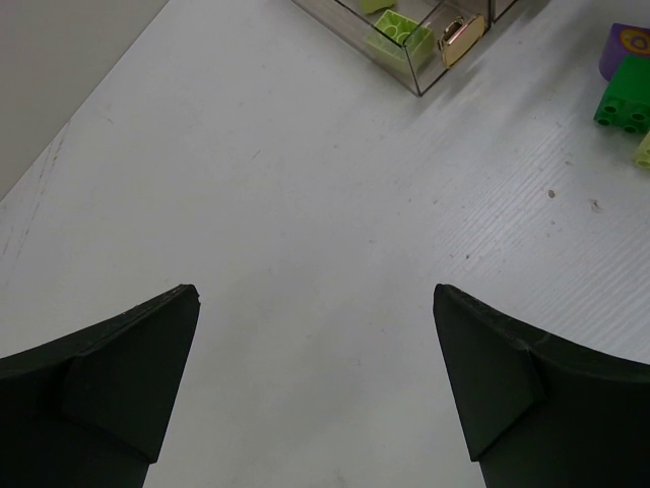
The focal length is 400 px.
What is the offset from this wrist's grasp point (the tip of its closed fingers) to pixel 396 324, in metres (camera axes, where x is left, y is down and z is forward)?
(-0.056, 0.039, 0.143)

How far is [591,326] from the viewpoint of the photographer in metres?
0.25

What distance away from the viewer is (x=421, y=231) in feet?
0.99

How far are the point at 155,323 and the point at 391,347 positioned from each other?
0.20 meters

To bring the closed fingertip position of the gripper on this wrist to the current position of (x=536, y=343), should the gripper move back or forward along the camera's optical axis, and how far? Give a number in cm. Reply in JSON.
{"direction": "back", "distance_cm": 6.2}

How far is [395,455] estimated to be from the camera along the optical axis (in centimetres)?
27.2

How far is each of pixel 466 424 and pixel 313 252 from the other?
22.8 centimetres

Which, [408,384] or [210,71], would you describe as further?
[210,71]

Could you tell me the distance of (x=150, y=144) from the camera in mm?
441

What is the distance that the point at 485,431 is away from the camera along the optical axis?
102 millimetres

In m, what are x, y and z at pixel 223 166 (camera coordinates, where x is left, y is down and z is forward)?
(0.103, -0.082, 0.393)

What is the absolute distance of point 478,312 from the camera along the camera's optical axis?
4.33 inches

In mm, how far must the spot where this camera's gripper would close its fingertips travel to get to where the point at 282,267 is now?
194

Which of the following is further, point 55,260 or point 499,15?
point 55,260

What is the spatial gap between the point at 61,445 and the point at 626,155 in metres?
0.33

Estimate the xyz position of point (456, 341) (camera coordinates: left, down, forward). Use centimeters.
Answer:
(-4.0, 2.9, 12.4)

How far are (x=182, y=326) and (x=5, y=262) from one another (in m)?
0.51

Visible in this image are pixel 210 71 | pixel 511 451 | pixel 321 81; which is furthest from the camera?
pixel 210 71

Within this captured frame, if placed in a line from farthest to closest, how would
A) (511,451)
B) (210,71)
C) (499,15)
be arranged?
(210,71) > (499,15) > (511,451)

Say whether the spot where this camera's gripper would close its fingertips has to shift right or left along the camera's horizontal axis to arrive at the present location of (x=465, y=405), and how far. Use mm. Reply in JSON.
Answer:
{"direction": "right", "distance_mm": 46}

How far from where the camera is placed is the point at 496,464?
9.6cm

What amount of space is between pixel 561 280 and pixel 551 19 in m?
0.20

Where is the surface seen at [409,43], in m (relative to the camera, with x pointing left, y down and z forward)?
(-0.056, -0.142, 0.272)

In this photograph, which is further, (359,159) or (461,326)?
(359,159)

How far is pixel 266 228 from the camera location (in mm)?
356

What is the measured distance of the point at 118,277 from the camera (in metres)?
0.41

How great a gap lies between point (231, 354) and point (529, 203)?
0.864 feet
